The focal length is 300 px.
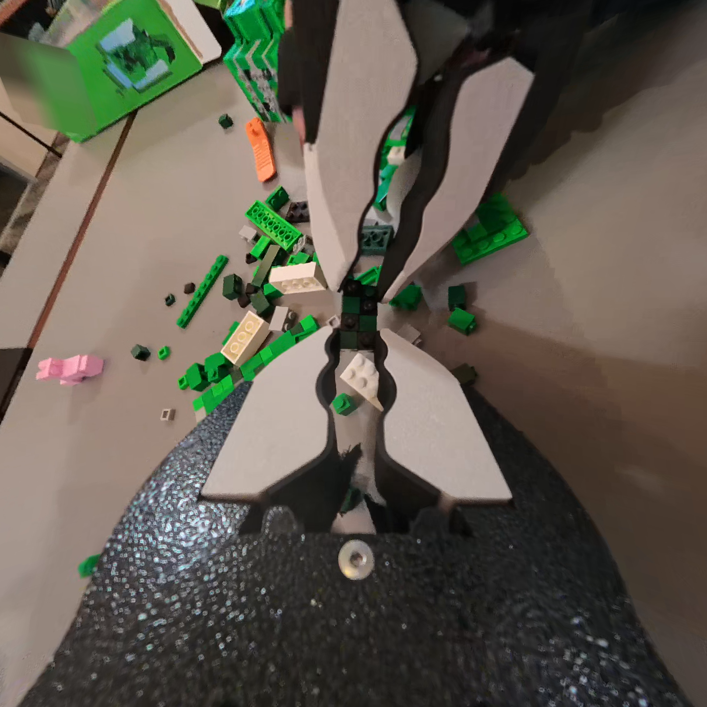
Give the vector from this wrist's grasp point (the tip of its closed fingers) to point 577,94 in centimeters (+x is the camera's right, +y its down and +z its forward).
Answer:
(12.1, -13.0, 1.6)

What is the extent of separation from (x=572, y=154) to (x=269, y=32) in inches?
8.65

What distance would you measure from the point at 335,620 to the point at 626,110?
0.235 metres

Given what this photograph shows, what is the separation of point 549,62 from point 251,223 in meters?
0.200

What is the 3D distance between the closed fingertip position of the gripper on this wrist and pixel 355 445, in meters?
0.055

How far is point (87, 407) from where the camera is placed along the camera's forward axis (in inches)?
9.54

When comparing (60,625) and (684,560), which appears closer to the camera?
(684,560)

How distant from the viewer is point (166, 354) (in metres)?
0.220

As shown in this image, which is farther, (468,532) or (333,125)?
(333,125)

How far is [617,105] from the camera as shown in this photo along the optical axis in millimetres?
150

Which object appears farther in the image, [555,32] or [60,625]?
[60,625]

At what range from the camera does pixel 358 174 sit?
0.104m

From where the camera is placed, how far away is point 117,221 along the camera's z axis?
1.069 ft

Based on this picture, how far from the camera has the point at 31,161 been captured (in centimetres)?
285.3

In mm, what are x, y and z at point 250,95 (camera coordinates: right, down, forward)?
(-87, -218, 251)

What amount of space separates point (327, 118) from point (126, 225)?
0.329 metres

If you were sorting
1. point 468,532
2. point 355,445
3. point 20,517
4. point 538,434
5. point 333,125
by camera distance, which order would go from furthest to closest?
1. point 20,517
2. point 355,445
3. point 538,434
4. point 333,125
5. point 468,532

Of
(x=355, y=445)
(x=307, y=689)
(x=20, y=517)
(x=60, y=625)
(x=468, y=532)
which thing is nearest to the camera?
(x=307, y=689)

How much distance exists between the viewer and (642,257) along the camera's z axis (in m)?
0.125

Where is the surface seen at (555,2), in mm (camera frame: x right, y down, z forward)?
(62, -107, 91)

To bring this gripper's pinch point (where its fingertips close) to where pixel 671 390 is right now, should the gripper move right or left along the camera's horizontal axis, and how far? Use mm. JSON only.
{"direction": "right", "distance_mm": 116}

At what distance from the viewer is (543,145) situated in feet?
0.520

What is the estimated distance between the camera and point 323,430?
7.8 centimetres

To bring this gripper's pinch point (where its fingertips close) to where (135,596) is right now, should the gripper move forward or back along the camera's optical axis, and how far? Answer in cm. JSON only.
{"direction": "back", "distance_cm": 9.5}

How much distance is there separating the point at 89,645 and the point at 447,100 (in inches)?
6.13

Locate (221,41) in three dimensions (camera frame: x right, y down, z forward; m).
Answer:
(-0.161, -0.381, 0.362)

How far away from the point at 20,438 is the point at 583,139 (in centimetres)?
46.9
